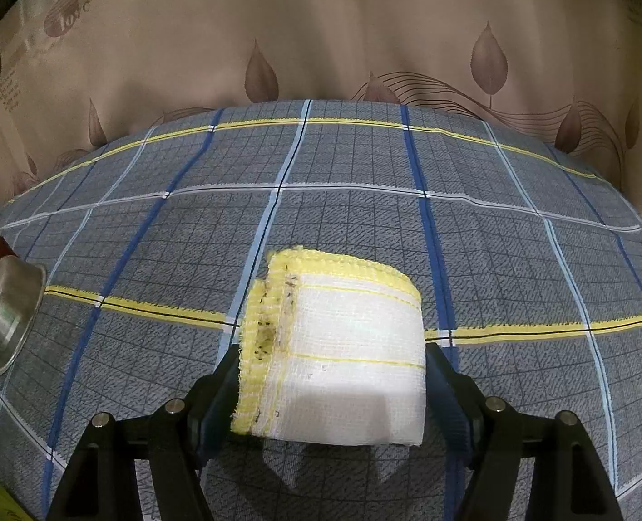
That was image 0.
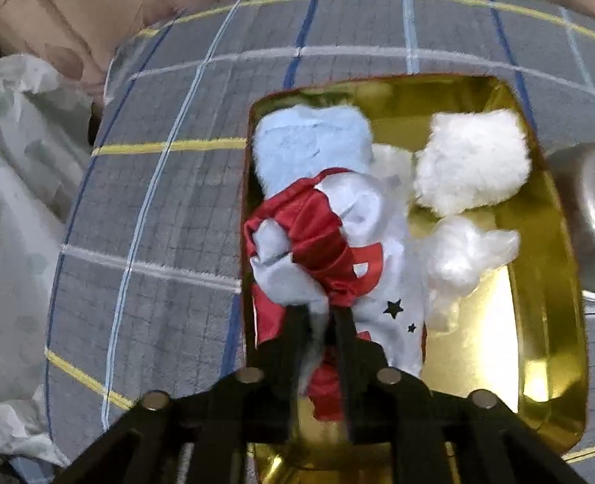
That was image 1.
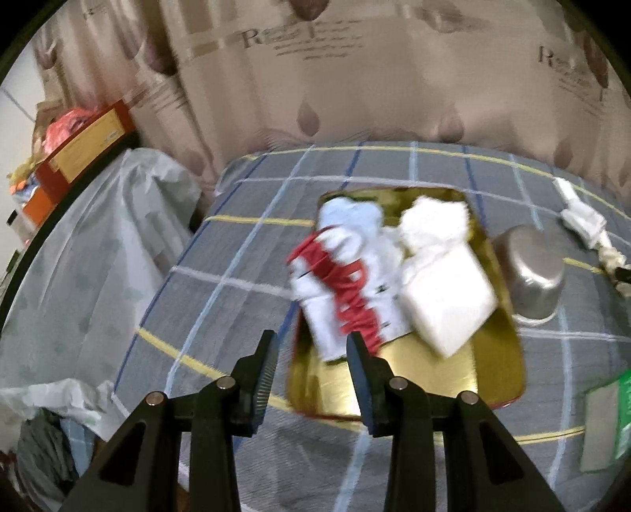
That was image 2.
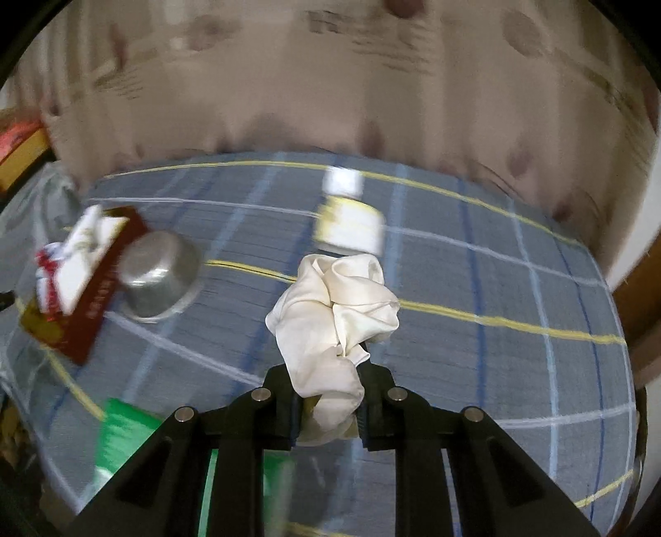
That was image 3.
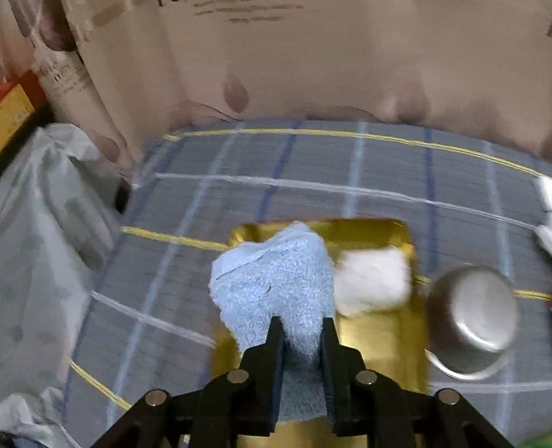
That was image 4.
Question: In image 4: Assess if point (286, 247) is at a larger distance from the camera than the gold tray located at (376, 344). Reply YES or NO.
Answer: NO

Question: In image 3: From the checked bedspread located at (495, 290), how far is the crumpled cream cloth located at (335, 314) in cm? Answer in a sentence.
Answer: I get 24.6 cm.

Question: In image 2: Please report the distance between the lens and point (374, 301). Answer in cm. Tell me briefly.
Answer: 19.2 cm or so.

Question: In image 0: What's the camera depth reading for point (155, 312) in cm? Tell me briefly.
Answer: Somewhere near 13.6 cm.

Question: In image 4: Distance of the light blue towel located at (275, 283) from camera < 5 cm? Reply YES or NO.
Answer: NO

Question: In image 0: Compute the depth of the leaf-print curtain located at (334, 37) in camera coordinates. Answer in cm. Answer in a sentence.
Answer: The depth is 22.6 cm.

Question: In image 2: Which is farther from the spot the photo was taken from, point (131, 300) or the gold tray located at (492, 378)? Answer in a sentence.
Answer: The farther one is point (131, 300).

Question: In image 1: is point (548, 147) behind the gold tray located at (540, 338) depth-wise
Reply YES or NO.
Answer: YES

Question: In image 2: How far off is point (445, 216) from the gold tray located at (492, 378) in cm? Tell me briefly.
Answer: Close to 16.0 cm.

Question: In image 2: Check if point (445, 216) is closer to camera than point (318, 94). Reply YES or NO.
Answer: YES

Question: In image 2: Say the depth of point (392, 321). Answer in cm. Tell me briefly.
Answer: Maybe 19.0 cm.

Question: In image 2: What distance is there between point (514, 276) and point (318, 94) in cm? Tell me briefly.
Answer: Around 44.3 cm.

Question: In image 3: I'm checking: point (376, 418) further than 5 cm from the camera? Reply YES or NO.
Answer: YES

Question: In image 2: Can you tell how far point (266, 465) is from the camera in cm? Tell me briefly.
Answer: Looks like 15.3 cm.

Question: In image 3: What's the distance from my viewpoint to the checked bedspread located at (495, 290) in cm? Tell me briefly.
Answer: 25.6 cm or so.

